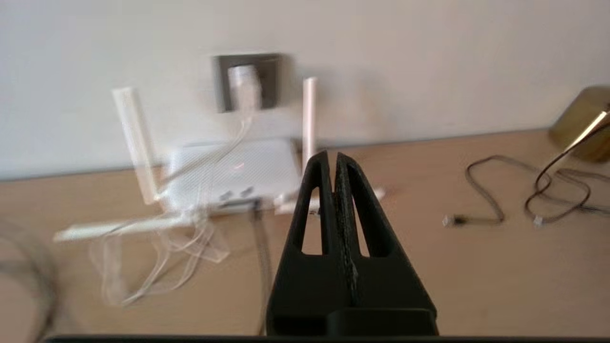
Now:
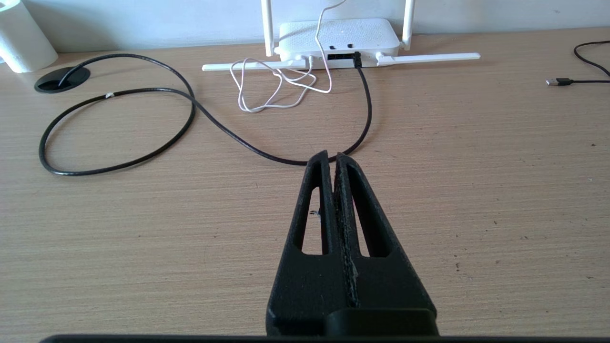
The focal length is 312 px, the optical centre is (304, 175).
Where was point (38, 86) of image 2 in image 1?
out of view
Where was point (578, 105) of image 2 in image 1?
[471, 250]
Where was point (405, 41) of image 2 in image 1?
hidden
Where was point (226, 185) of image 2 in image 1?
out of view
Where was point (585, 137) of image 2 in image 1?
[477, 299]
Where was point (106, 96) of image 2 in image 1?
out of view
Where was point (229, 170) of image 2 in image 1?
out of view
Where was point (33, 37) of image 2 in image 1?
out of view
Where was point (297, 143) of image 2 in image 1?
out of view
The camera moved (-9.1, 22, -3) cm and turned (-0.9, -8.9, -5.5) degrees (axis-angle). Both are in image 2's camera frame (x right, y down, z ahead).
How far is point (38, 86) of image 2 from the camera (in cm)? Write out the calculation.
Match in image 1: out of view, so can't triangulate
Estimated depth ≈ 51.7 cm
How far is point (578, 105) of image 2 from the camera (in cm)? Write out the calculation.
Match in image 1: (471, 250)
Lens distortion: small
With the camera's turn undone = (471, 250) rotated by (0.9, 8.9, 5.5) degrees = (530, 272)
Parallax in y = 272 - 105 = 167 px
Pixels from centre = 272 - 175 = 97 px
Depth = (focal length * move down - pixels from centre * move ahead) / parallax = (312 * 22 - 97 * (-3)) / 167 = (6864 - (-291)) / 167 = 7155 / 167 = 42.8 cm
